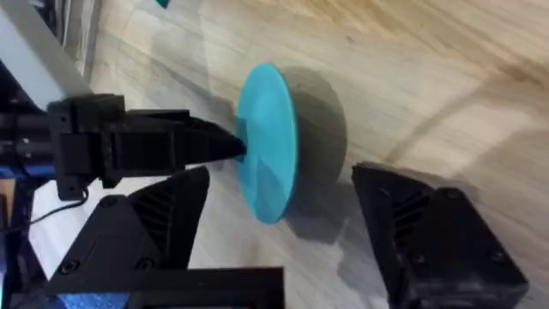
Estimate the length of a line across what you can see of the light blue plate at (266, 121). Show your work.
Actual span ≈ 11.1 cm
Opposite edges: (265, 64), (269, 222)
Span in pixels = √((269 - 265)² + (222 - 64)²) = 158 px
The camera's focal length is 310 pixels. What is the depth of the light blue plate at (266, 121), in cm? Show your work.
Distance from the camera = focal length × actual span / span in pixels = 310 × 11.1 / 158 = 21.8 cm
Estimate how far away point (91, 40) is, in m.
0.46
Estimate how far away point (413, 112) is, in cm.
19.1
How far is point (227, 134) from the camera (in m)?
0.26
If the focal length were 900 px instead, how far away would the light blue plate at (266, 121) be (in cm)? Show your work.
Distance from the camera = focal length × actual span / span in pixels = 900 × 11.1 / 158 = 63.2 cm
